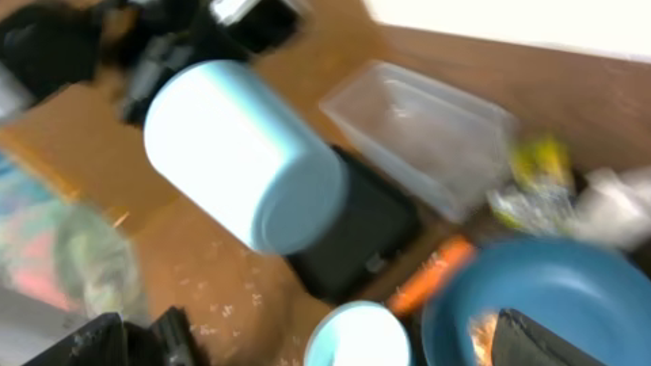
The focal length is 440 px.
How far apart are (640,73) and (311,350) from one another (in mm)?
559

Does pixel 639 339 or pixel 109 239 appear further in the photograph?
pixel 109 239

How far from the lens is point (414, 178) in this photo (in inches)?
21.84

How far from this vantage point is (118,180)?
3.139ft

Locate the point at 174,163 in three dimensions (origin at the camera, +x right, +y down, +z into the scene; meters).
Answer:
(-0.076, -0.010, 0.219)

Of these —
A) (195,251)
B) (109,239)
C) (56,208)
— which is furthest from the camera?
(109,239)

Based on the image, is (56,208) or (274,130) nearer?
(274,130)

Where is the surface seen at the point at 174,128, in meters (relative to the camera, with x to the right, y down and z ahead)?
(-0.075, -0.027, 0.218)

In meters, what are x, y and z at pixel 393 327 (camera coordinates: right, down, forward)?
(0.074, 0.157, 0.479)

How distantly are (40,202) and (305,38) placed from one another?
69.4 centimetres

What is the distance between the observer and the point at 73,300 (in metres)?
1.02

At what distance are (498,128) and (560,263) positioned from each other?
0.17 meters

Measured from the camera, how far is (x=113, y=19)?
0.31 m

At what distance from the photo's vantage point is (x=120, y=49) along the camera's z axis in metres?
0.33

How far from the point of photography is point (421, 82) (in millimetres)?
676

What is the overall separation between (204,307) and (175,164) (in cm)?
55.3

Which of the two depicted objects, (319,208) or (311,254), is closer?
(319,208)

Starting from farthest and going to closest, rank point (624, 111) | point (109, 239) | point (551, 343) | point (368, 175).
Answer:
1. point (109, 239)
2. point (368, 175)
3. point (624, 111)
4. point (551, 343)

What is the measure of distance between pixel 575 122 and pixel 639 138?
8.0cm

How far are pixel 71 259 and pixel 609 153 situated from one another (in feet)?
3.50

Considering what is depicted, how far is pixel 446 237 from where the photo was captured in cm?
56.5

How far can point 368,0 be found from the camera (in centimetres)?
106.6

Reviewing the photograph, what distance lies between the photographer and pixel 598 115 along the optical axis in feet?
1.91
